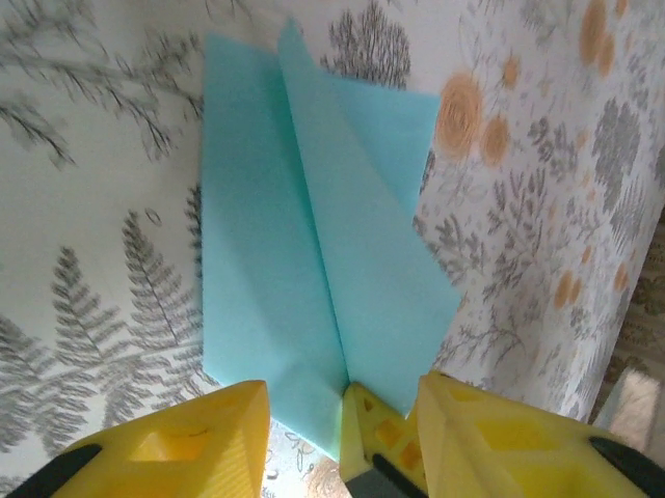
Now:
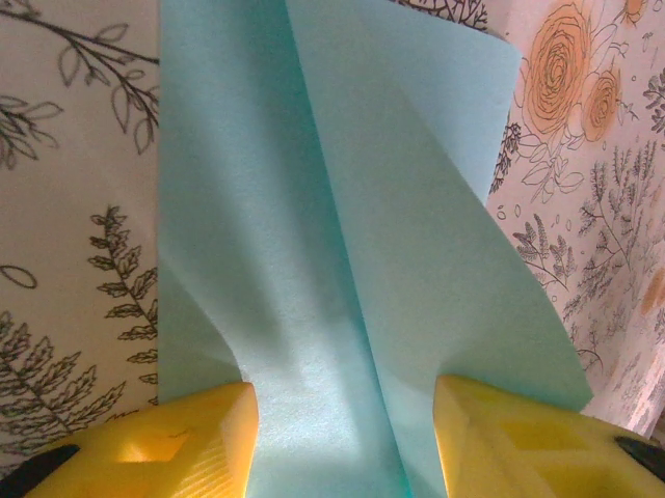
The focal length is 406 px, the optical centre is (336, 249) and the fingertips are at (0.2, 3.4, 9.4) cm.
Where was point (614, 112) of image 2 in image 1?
[505, 146]
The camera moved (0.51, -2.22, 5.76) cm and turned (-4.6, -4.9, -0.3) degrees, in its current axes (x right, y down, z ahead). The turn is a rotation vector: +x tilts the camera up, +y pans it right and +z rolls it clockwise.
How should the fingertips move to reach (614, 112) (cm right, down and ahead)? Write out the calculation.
In image 1: (505, 146)
Lens distortion: small
With the camera's turn undone = (505, 146) rotated by (4.6, 4.9, 0.3) degrees = (553, 106)
Disparity in x = 553 - 614 = -61 px
Pixels from centre = 553 - 336 = 217 px
Depth = (focal length × move right - pixels from centre × move ahead) / disparity = (406 × 0.51 - 217 × 5.76) / (-61) = (207.06 - 1249.92) / (-61) = -1042.86 / (-61) = 17.1 cm
Right of the camera ≈ 11.9 cm
Down from the camera ≈ -5.8 cm
Offset = (right, down, depth) - fingertips = (11.9, -5.8, 17.1) - (0.2, 3.4, 9.4) = (11.7, -9.2, 7.7) cm
If I closed now, would that point be between the fingertips? no
